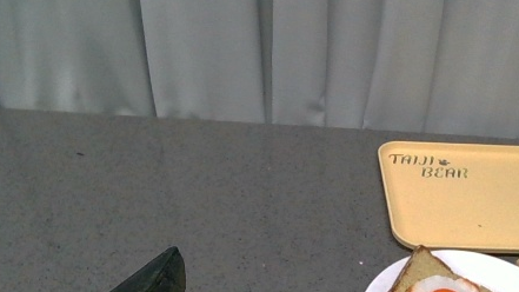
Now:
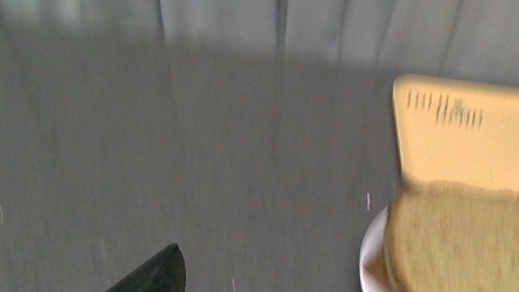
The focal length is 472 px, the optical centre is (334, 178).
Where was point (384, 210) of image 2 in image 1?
[377, 274]
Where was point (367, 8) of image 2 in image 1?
[348, 78]
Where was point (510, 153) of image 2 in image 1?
[497, 208]
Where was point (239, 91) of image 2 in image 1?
[229, 166]
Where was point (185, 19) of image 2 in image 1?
[175, 101]
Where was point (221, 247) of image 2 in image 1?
out of view
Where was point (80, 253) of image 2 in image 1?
out of view
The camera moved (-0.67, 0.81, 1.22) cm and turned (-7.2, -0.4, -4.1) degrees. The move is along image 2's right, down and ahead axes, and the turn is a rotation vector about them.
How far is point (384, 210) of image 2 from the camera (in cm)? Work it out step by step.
Match in image 1: (377, 274)
Lens distortion: small
Without the rotation = (377, 274) rotated by (7.2, 0.4, 4.1) degrees = (375, 216)
Shift in x = 375 - 384 = -9 px, too small to triangulate
Estimated depth ≈ 44.0 cm
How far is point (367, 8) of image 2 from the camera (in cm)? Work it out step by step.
Match in image 1: (348, 78)
Lens distortion: small
Without the rotation = (348, 78) rotated by (7.2, 0.4, 4.1) degrees = (361, 15)
Shift in y = 15 - 8 = 7 px, too small to triangulate
Estimated depth ≈ 67.4 cm
